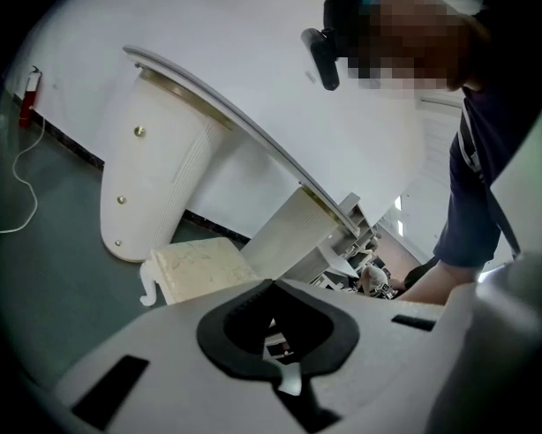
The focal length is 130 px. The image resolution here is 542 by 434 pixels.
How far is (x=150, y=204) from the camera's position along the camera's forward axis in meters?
0.350

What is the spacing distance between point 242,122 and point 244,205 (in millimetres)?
744

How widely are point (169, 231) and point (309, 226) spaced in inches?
24.95

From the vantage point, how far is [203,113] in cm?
26.4

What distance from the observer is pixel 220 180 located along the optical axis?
0.825 meters

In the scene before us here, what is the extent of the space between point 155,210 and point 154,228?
97 millimetres

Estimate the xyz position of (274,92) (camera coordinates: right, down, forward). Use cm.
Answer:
(1.4, -71.7, 59.5)

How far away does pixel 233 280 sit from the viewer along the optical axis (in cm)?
31.8

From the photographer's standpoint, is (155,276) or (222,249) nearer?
(155,276)

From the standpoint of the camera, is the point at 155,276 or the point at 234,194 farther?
the point at 234,194

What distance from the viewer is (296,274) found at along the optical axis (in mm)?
1194

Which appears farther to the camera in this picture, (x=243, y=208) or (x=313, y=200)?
(x=243, y=208)

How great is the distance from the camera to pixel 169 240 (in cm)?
58.0

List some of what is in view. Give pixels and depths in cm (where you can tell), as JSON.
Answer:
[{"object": "white ribbed pedestal", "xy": [154, 187], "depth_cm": 32.5}, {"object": "white cable", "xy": [35, 198]}]

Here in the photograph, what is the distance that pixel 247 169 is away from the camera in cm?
83.3

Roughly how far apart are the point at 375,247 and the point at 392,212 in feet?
5.393

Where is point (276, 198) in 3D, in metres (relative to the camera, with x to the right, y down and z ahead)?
(0.044, -0.146, 1.011)

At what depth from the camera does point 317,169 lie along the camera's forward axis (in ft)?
3.116
